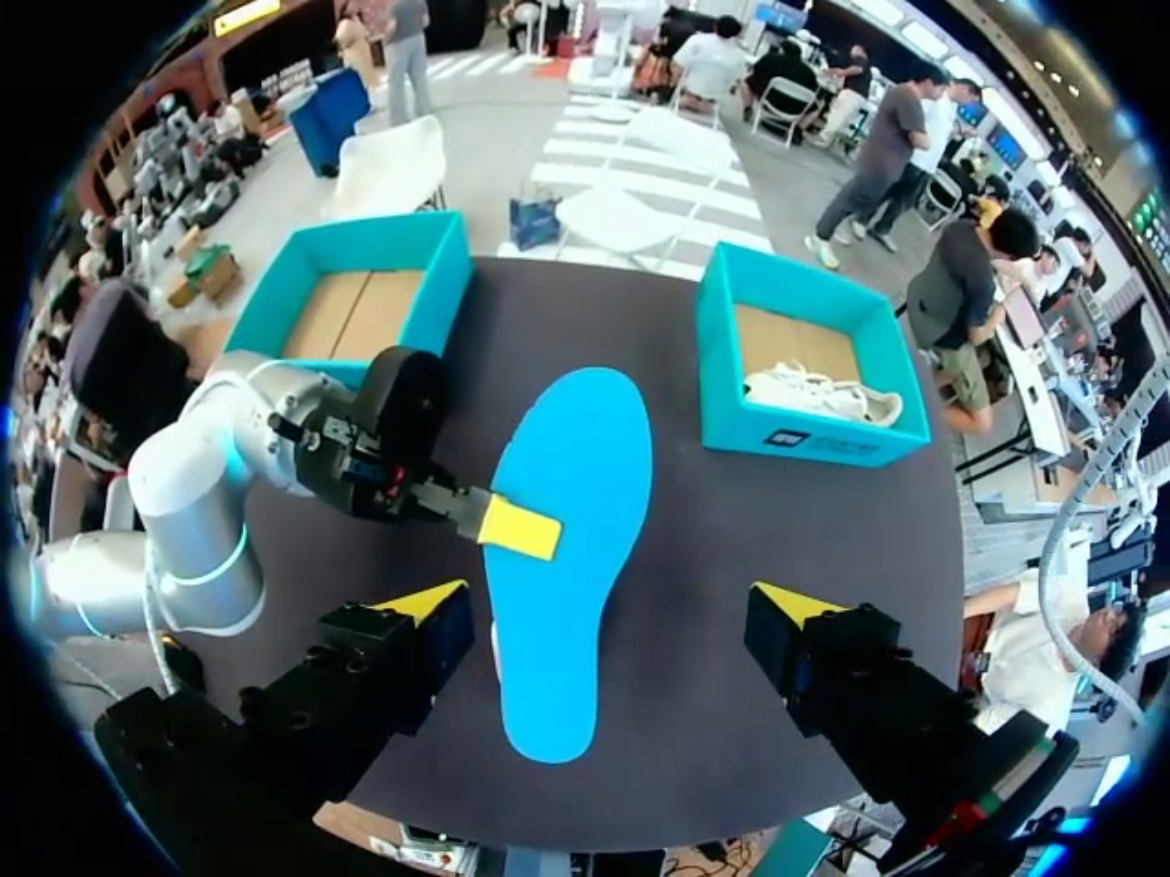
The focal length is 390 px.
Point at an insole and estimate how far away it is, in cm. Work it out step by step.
Position in the image: (565, 547)
Endpoints: (483, 543), (617, 575)
Size in pixels = √((617 - 483)² + (575 - 543)²) = 138 px
True size ≈ 7.5 cm
Depth = focal length × true size / size in pixels = 390 × 7.5 / 138 = 21.2 cm
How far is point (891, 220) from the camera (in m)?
2.01
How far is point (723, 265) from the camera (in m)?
0.51
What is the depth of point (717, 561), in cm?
50.2
